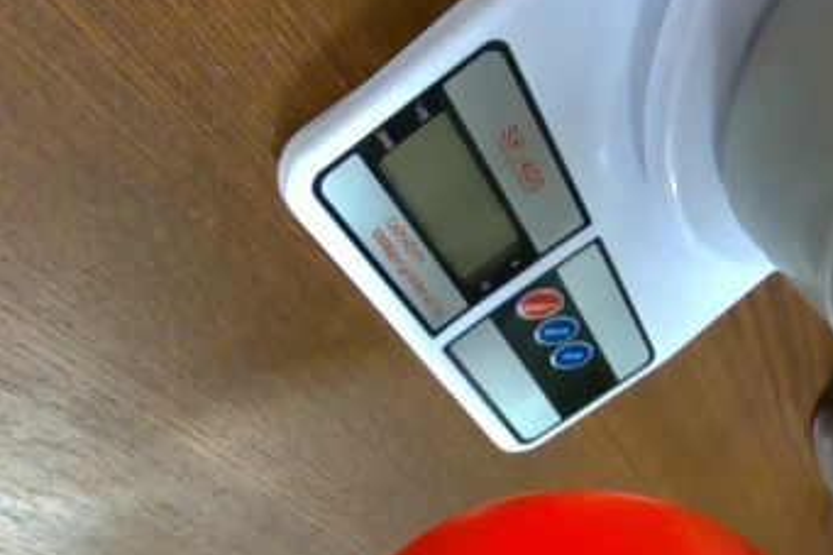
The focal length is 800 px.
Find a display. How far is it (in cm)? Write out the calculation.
Position in the image: (428, 167)
Edge pixels: (419, 221), (483, 176)
Apparent size = sqrt((483 - 419)^2 + (221 - 176)^2) = 78 px
True size: about 2.0 cm
Depth = focal length * true size / apparent size = 800 * 2.0 / 78 = 20.5 cm
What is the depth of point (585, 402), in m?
0.28
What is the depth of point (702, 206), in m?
0.21
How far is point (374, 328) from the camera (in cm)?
24.5
